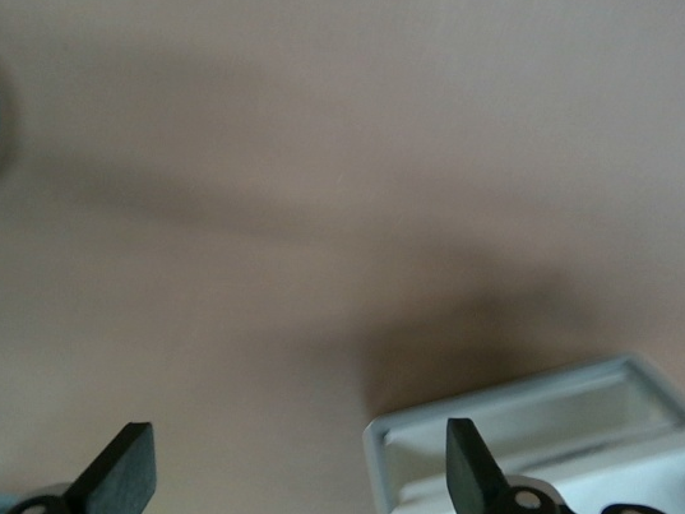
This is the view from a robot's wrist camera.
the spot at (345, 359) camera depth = 47.6cm.
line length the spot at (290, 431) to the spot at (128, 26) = 39.5cm.
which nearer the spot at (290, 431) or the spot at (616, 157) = The spot at (616, 157).
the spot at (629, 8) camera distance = 35.5cm.
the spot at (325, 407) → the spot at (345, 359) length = 6.3cm.
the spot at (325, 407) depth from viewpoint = 50.2cm.
